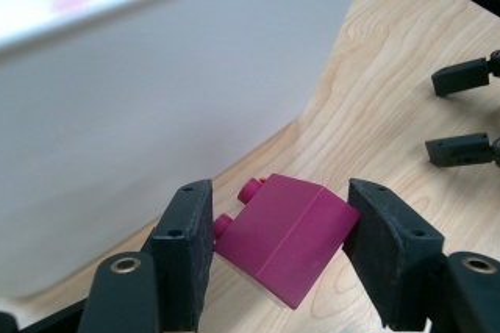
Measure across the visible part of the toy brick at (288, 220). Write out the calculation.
Actual size ~ 3.0 cm
Edge pixels: (249, 276), (314, 184)
Size in pixels = sqrt((314 - 249)**2 + (276 - 184)**2) = 113 px
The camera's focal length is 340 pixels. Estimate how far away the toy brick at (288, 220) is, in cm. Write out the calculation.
Depth = focal length * actual size / size in pixels = 340 * 3.0 / 113 = 9.0 cm
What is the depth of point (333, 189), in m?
0.24
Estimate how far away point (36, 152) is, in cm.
10.0
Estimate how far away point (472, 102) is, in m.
0.30
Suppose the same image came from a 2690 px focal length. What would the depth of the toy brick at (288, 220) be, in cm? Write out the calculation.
Depth = focal length * actual size / size in pixels = 2690 * 3.0 / 113 = 71.4 cm
